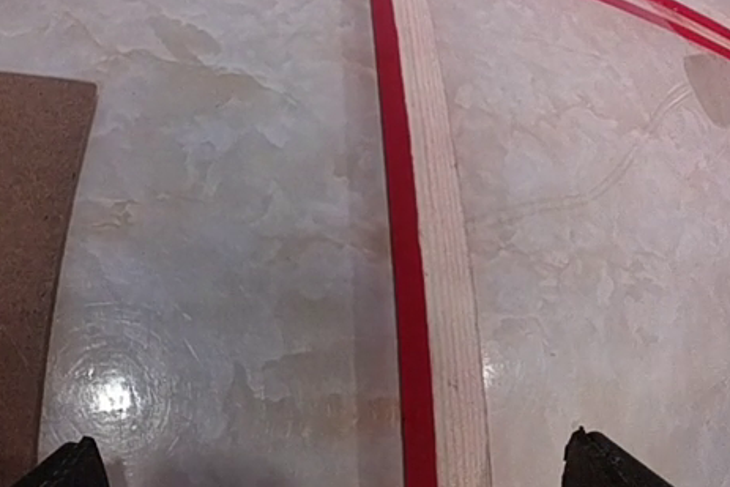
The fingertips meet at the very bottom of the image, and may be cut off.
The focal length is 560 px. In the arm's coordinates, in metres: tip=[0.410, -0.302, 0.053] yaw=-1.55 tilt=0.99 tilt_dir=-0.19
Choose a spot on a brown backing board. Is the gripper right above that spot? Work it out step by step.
Brown backing board: pixel (10, 130)
Spot straight below the gripper: (281, 478)
Gap right in the image ≈ -0.086 m
Gap up in the image ≈ 0.090 m
Image right, in the arm's axes = (cos(yaw), sin(yaw)) = (cos(-1.55), sin(-1.55)) = (0.021, -1.000)
Image up, in the arm's axes = (-sin(yaw), cos(yaw)) = (1.000, 0.021)
Move = gap right · image right + gap up · image up = -0.086 · (0.021, -1.000) + 0.090 · (1.000, 0.021) = (0.088, 0.088) m
Target = tip + move = (0.410, -0.302) + (0.088, 0.088) = (0.498, -0.214) m
Length of the move = √(0.088² + 0.088²) = 0.124 m
Lined up (within 0.02 m)? 0.124 ≥ 0.02, so no
